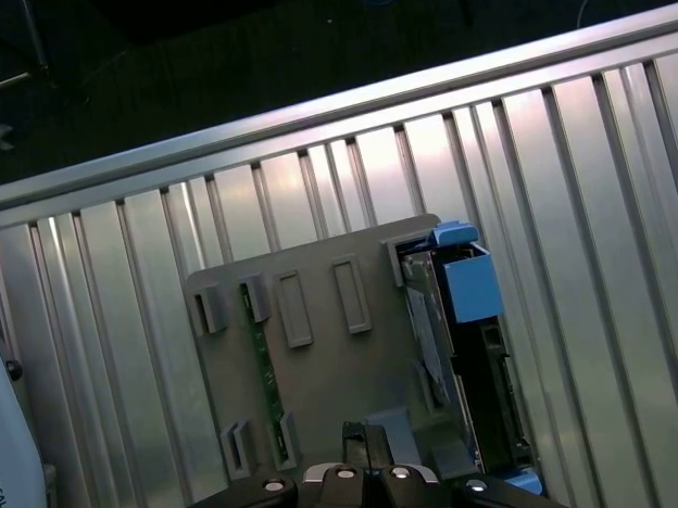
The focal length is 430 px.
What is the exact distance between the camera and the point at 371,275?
0.33m

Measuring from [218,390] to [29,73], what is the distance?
1.19 metres

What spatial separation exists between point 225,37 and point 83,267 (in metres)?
1.01

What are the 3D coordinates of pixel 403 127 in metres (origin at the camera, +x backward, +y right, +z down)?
(-0.343, 0.051, -0.101)

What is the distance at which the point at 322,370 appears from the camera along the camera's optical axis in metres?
0.33

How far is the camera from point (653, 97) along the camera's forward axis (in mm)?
333

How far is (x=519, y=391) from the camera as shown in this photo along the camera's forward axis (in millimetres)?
333

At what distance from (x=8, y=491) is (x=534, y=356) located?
16.07 inches

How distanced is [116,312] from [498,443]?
30.3 cm

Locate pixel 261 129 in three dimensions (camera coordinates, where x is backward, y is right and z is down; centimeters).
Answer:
(-34.7, -6.3, -10.0)

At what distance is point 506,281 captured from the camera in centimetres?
33.4

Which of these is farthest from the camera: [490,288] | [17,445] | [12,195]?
[12,195]

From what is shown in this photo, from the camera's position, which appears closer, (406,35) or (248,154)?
(248,154)

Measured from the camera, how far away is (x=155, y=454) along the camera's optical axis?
34.5 centimetres

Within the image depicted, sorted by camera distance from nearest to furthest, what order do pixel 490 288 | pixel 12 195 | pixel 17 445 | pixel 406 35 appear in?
1. pixel 490 288
2. pixel 17 445
3. pixel 12 195
4. pixel 406 35

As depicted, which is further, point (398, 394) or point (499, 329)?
point (398, 394)

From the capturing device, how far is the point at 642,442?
32.7 cm

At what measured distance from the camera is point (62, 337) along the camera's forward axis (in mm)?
351

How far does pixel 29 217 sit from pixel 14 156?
3.532 feet

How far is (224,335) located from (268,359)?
0.04 m

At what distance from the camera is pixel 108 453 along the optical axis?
0.35 meters

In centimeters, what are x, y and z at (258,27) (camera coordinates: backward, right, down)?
(-115.8, -21.9, -61.2)

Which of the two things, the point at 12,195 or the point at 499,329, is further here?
the point at 12,195
